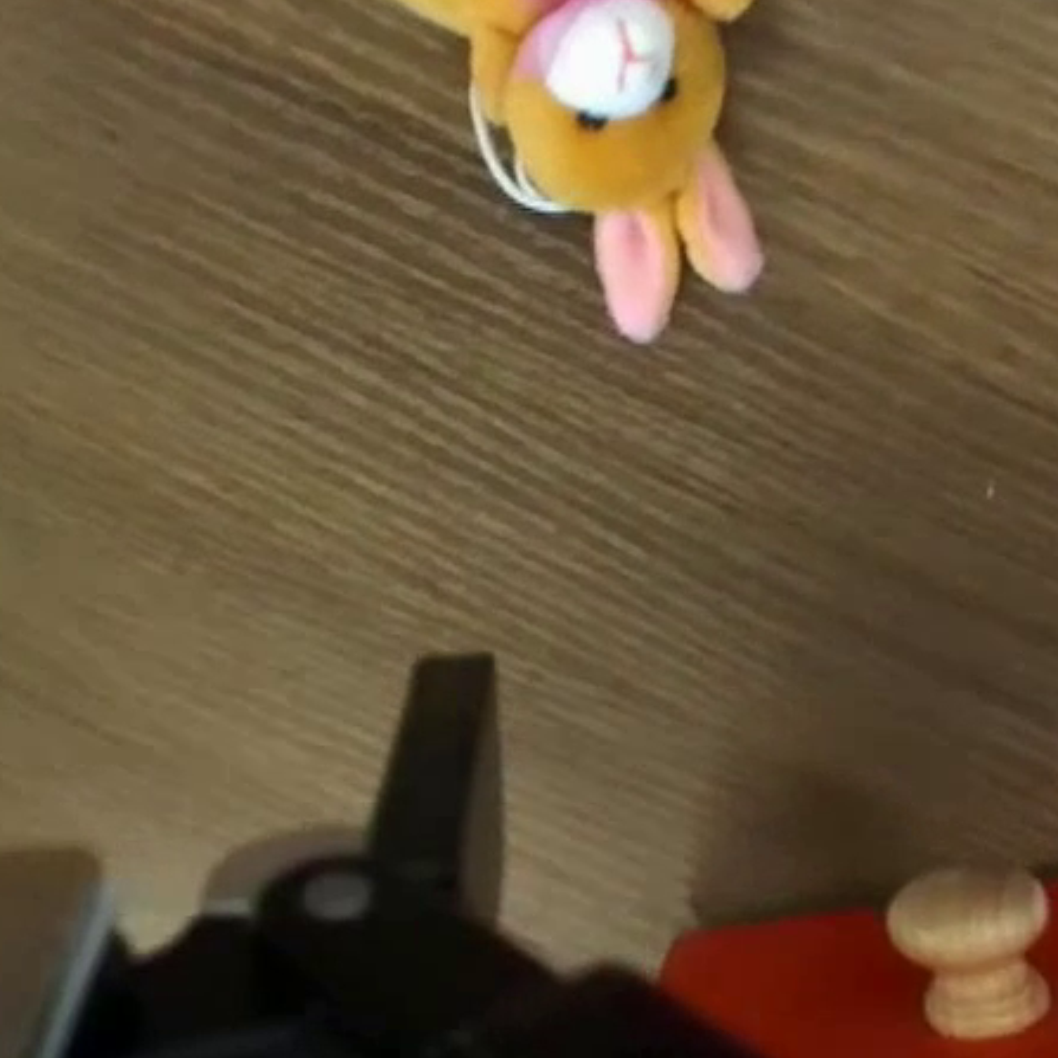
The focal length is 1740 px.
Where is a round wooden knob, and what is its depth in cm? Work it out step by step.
Location: (962, 924)
Endpoints: (965, 869), (970, 1037)
Apparent size = √((970 - 965)² + (1037 - 869)²) = 168 px
True size ≈ 2.5 cm
Distance = focal length × true size / apparent size = 1740 × 2.5 / 168 = 25.9 cm
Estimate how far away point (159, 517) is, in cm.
32.1
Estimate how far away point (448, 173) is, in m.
0.296
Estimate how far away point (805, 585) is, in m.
0.302
